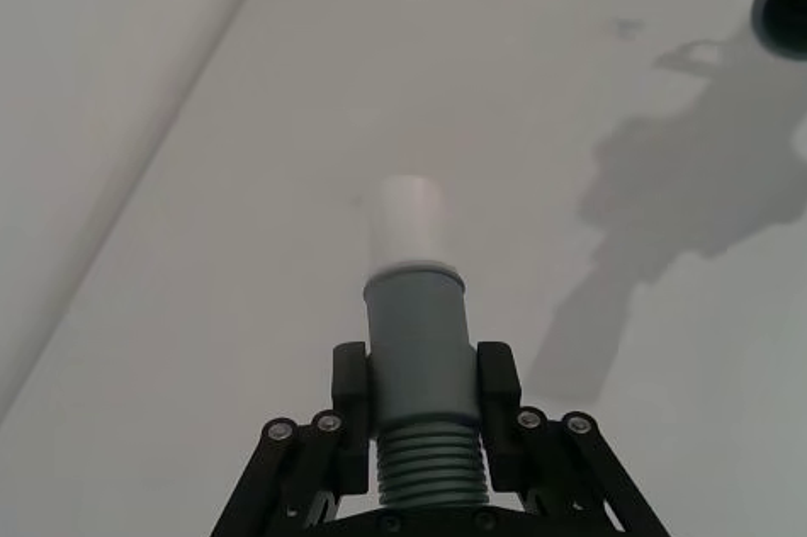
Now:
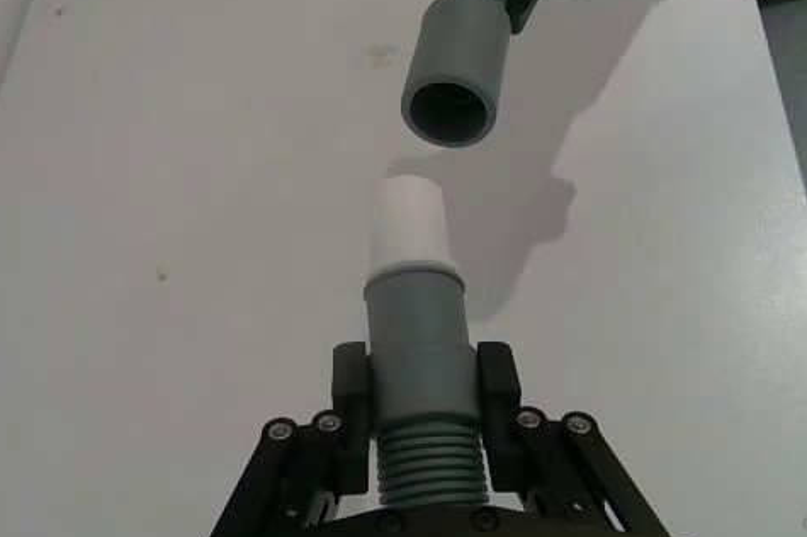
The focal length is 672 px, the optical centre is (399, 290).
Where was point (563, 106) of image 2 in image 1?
out of view
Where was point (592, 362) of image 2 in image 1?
out of view
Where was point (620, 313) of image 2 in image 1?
out of view
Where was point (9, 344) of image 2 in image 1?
[218, 227]
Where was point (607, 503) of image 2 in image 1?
on the gripper
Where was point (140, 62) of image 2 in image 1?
out of view
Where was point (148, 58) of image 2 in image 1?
out of view
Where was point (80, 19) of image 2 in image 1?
out of view
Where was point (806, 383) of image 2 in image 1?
out of view
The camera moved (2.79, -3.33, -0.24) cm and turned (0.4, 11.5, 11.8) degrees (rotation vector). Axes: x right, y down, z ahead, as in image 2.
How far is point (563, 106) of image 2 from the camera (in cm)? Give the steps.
Same point in image 1: out of view, so can't triangulate
Depth ≈ 38.4 cm
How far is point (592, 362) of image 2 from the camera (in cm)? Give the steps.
Same point in image 1: out of view, so can't triangulate
Depth ≈ 31.1 cm
